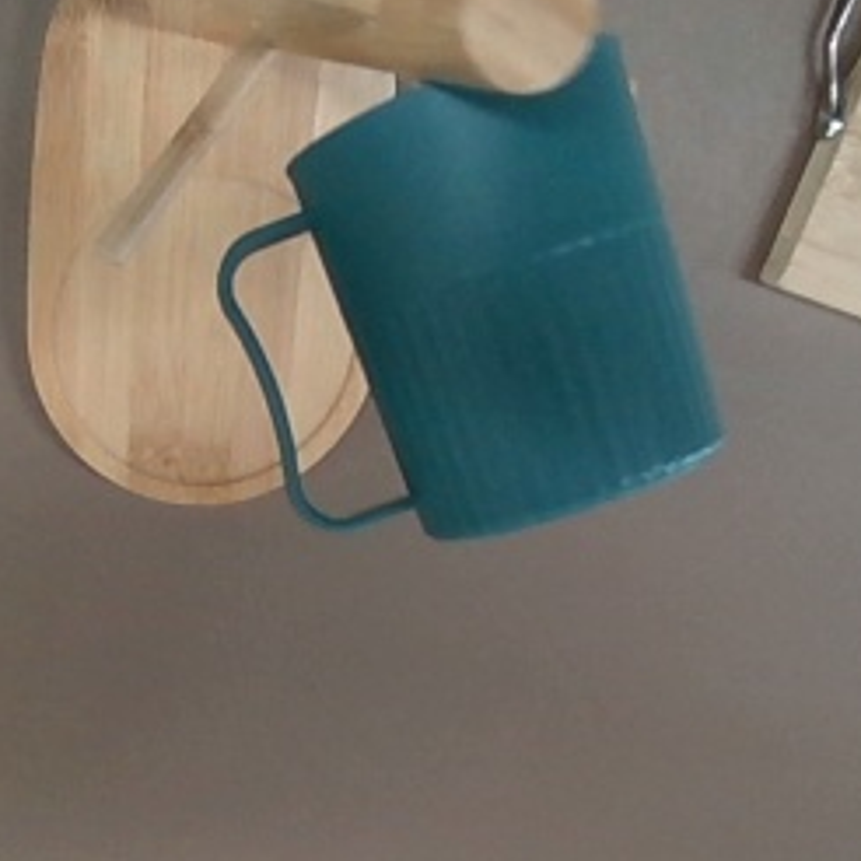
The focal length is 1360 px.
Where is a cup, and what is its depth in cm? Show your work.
Pixel: (488, 229)
Endpoints: (399, 97), (515, 526)
Span in pixels = sqrt((515 - 399)**2 + (526 - 97)**2) = 444 px
Real span ~ 9.4 cm
Depth = focal length * real span / span in pixels = 1360 * 9.4 / 444 = 28.8 cm
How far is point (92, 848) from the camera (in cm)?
62.1
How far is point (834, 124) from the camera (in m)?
0.546
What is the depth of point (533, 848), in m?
0.682
